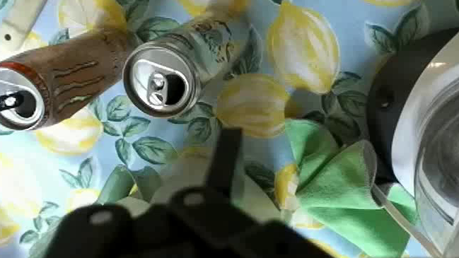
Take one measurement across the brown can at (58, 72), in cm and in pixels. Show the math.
Actual size ≈ 6.0 cm
Opposite edges: (49, 44), (73, 114)
Apparent size = √((73 - 49)² + (114 - 44)²) = 74 px
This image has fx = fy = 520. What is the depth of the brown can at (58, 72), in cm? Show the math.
Distance = focal length · actual size / apparent size = 520 · 6.0 / 74 = 42.2 cm
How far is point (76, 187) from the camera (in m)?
0.600
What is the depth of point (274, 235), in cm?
9.5
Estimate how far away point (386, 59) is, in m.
0.487
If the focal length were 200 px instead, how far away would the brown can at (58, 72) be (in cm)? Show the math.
Distance = focal length · actual size / apparent size = 200 · 6.0 / 74 = 16.2 cm
